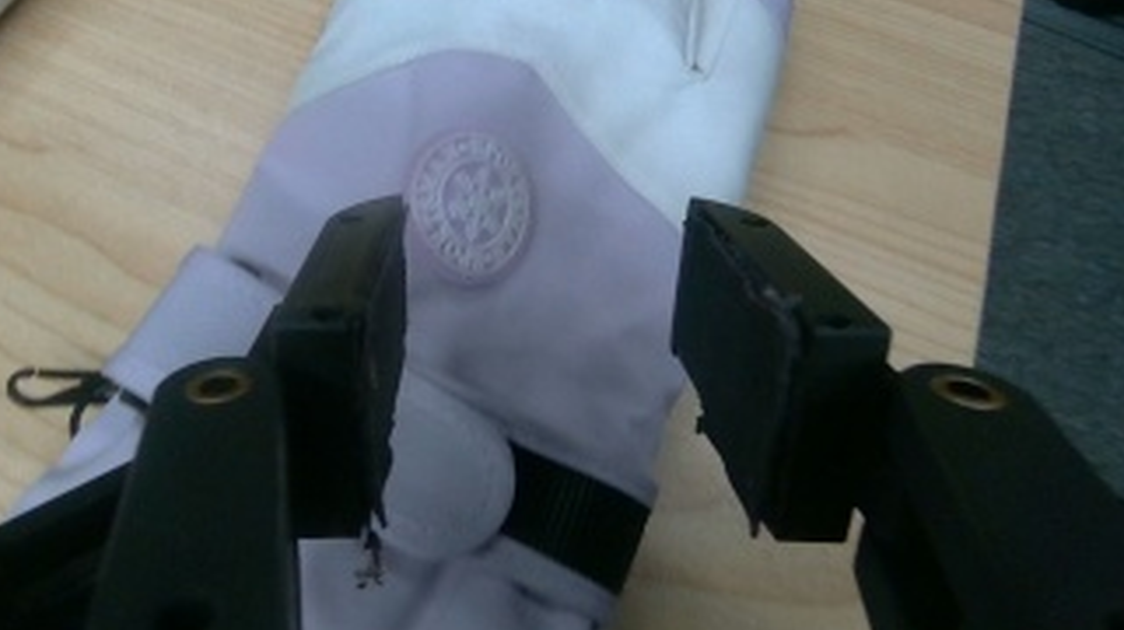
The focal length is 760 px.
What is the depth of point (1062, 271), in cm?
89.5
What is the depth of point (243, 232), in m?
0.159
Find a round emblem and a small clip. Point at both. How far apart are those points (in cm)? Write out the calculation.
Round emblem: pixel (474, 208), depth ≈ 15.3 cm
Small clip: pixel (47, 386), depth ≈ 16.3 cm
Difference across the image ≈ 10.0 cm
Depth difference = 16.3 − 15.3 = 1.0 cm
Distance = √(difference across the image² + depth difference²) = √(10.0² + 1.0²) = 10.0 cm
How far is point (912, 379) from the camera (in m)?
0.069
